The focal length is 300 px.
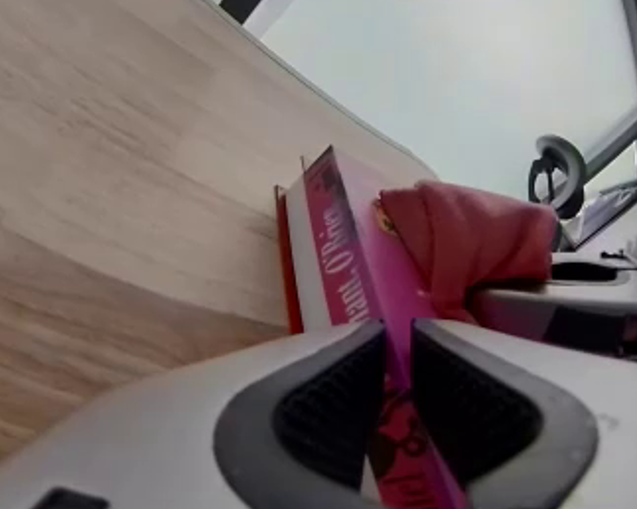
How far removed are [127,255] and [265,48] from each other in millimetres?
392

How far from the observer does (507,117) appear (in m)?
0.913

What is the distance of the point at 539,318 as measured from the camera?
119 mm

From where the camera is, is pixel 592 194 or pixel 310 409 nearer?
pixel 310 409

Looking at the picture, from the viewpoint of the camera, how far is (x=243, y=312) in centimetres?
15.8

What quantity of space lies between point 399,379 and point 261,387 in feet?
0.220

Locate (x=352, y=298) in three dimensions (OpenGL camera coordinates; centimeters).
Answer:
(1.4, -2.0, -13.5)

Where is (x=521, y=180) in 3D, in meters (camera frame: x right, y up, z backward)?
(0.980, 0.323, -1.197)

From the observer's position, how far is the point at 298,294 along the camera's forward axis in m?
0.173

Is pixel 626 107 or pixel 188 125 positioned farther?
pixel 626 107

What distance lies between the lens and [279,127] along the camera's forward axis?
287mm

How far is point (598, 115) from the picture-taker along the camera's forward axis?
89.2 centimetres

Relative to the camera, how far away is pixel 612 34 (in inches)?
22.84

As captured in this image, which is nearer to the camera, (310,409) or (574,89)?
(310,409)

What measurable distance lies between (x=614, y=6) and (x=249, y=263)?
4.745 feet

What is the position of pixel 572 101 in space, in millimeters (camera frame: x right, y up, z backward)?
(1060, 600, -842)

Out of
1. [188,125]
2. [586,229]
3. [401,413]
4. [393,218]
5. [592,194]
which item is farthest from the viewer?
[586,229]

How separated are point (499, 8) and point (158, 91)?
99.3 centimetres

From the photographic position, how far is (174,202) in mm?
165

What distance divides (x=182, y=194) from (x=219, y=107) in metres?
0.111

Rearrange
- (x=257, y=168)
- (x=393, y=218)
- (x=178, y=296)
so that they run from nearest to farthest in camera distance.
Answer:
1. (x=178, y=296)
2. (x=393, y=218)
3. (x=257, y=168)

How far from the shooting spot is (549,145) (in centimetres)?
45.7

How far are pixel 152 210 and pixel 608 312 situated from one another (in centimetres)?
22.7
